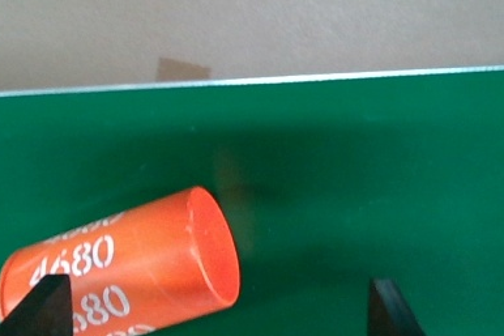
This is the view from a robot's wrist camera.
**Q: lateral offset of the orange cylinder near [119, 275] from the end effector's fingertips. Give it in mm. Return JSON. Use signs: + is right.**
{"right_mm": -36}

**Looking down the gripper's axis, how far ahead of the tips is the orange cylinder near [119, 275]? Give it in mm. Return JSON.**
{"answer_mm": 6}

